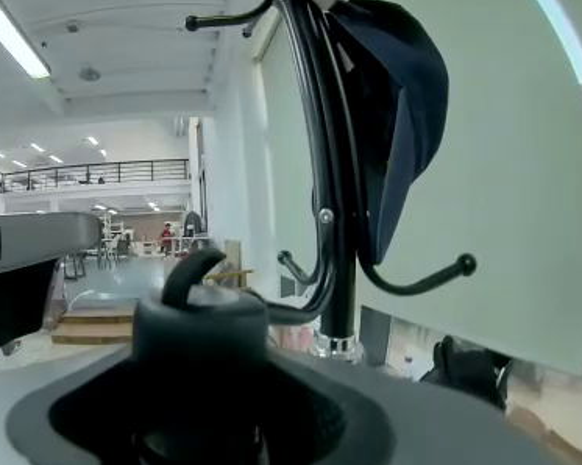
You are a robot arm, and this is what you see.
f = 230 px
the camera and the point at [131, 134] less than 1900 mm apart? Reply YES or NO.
NO

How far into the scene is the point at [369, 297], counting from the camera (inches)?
Looks like 40.2 in.

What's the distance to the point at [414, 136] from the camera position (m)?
Roughly 0.173 m.

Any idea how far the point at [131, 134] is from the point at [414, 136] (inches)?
156.6 in

